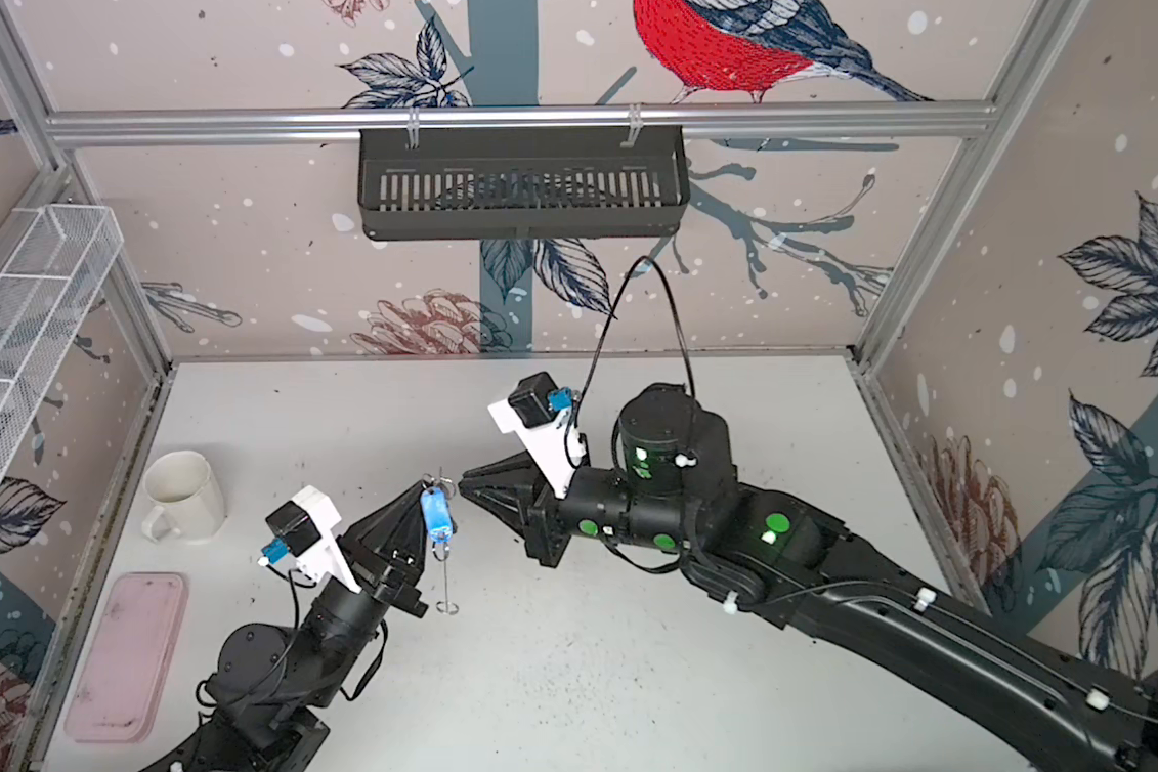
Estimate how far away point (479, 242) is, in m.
1.144
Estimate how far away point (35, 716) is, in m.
0.923
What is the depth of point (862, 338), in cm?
125.1
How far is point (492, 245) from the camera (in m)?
1.146
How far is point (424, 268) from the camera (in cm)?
116.9
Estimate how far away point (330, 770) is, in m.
0.837
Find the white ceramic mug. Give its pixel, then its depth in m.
(179, 485), 1.009 m
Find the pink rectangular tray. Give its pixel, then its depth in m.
(125, 675), 0.889 m
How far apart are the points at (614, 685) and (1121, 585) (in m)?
0.536
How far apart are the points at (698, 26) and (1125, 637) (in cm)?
81.8
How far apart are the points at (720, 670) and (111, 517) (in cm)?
88.5
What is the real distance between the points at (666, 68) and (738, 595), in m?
0.721
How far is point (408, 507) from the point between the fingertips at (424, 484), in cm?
2.7
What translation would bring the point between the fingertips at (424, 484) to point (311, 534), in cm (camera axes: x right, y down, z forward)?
-8.2, 3.2, -8.3
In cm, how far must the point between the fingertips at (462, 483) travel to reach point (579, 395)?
15.3
